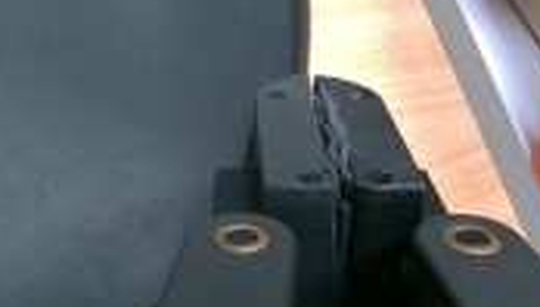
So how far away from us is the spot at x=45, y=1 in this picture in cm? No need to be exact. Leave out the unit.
14
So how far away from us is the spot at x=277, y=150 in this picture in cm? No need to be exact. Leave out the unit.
9
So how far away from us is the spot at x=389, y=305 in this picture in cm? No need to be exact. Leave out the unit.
8
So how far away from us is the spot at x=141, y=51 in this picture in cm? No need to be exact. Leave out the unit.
15
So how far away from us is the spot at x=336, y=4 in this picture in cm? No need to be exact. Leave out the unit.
18
